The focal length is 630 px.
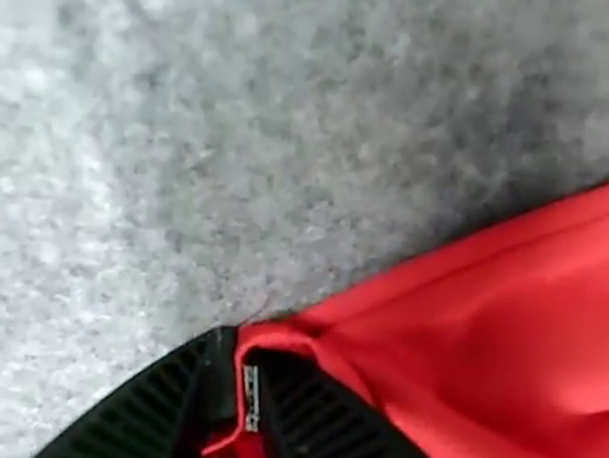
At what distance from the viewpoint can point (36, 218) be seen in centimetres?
10.1

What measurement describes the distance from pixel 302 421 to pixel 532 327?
0.153 ft

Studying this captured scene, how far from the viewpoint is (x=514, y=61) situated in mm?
100

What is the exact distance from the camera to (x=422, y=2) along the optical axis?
0.306 feet

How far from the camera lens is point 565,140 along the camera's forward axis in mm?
108

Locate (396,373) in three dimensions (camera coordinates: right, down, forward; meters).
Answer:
(0.017, 0.027, 0.117)

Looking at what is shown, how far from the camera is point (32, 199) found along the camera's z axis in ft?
0.324

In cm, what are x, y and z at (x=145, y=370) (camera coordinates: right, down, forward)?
(-2.9, 2.5, 11.1)

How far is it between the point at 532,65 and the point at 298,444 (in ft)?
0.224

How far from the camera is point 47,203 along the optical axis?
10.0cm

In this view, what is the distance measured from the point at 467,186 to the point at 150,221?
54 mm

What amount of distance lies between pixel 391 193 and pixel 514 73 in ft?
0.087

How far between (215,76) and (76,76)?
20 millimetres

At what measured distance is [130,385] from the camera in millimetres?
106

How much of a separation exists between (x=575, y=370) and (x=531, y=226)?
1.10 inches

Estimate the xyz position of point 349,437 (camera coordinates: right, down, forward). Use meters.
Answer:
(0.007, 0.032, 0.095)

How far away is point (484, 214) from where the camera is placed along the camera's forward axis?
113 mm

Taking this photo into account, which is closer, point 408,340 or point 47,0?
point 47,0

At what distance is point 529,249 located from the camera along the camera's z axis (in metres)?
0.112

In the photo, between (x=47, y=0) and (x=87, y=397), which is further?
(x=87, y=397)
